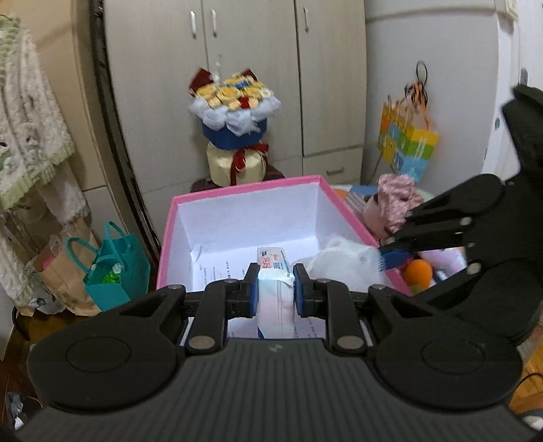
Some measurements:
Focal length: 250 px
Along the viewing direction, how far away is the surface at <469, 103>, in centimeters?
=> 54.6 centimeters
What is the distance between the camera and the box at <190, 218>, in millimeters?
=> 334 millimeters
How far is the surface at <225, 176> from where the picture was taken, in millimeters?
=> 795 millimeters
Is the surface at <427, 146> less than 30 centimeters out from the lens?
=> no
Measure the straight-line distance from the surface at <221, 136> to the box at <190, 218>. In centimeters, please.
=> 40.7 centimeters
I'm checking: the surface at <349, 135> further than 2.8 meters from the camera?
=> no
